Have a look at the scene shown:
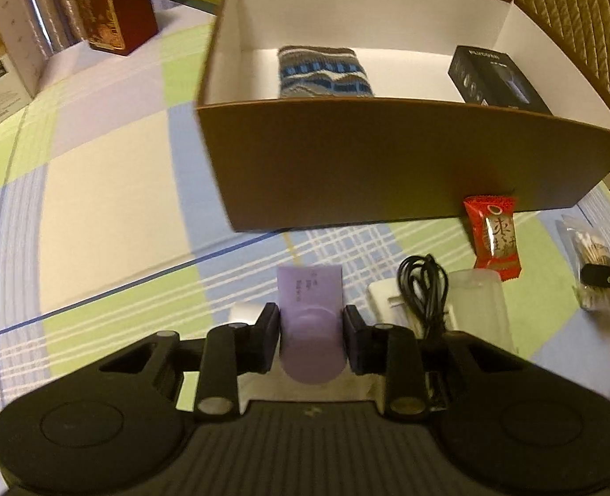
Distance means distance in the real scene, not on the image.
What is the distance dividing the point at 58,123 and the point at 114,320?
0.263 metres

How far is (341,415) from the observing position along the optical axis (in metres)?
0.059

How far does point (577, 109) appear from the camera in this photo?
223 millimetres

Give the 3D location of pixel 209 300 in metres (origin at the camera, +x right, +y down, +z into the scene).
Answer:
(-0.066, 0.036, 0.218)

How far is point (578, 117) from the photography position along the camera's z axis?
0.225 metres

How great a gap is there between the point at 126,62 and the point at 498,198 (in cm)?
45.0

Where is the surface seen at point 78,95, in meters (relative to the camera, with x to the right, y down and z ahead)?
(-0.286, -0.186, 0.307)

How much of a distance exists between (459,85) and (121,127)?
37.1 centimetres

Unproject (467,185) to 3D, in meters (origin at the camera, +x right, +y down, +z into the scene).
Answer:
(0.112, -0.043, 0.205)

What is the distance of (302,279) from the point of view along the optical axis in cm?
14.3

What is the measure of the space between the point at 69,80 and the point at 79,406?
46.9 centimetres

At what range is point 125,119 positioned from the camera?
11.29 inches

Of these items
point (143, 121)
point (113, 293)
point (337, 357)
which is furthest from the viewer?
point (143, 121)

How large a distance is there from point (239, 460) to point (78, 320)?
0.226 m

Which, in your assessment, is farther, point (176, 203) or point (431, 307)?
point (176, 203)

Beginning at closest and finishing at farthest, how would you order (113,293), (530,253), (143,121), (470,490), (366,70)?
(470,490), (113,293), (530,253), (143,121), (366,70)

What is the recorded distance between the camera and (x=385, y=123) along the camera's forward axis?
0.481 ft

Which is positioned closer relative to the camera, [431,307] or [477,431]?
[477,431]

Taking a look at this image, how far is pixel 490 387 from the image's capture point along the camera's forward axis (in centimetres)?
6.1

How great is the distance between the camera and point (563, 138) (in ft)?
0.519

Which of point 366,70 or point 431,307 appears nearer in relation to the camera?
point 431,307

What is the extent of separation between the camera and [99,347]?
0.645ft

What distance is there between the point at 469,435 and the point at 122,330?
225mm
